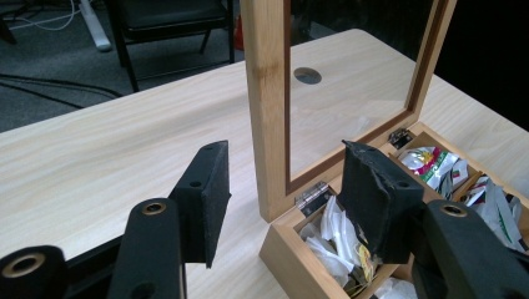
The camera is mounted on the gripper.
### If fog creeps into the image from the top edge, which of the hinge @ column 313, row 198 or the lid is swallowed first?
The lid

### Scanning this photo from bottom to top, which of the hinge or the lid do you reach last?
The lid

